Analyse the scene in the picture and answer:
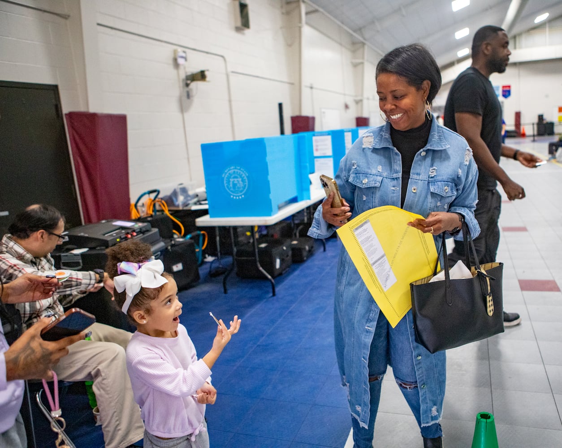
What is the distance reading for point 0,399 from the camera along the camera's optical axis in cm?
110

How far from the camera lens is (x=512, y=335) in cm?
268

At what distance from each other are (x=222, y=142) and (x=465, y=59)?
24.2 meters

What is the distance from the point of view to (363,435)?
154 cm

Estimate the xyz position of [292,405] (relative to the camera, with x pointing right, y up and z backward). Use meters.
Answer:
(0.06, -0.94, -2.22)

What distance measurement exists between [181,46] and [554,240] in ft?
15.5

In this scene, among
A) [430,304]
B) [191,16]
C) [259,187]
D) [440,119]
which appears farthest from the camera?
[440,119]

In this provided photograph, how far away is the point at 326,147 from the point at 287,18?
4.22 meters

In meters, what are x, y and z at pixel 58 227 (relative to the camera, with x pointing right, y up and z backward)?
(-1.10, -0.02, -2.12)

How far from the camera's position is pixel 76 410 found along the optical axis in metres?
2.36

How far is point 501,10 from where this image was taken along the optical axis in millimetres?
14758

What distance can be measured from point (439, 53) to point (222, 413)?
20.3 m

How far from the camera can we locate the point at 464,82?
7.45ft

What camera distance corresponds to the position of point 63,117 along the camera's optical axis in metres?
3.66

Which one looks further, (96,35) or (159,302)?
(96,35)

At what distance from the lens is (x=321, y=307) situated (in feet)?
11.4

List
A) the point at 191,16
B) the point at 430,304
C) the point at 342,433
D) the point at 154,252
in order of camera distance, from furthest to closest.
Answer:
the point at 191,16
the point at 154,252
the point at 342,433
the point at 430,304

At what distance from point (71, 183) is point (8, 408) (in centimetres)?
296

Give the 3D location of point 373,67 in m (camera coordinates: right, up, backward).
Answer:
(2.98, 5.05, -13.90)

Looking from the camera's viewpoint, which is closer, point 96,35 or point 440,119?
point 96,35

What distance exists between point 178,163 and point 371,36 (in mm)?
9926

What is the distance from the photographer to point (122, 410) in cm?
194

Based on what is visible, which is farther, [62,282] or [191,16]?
[191,16]
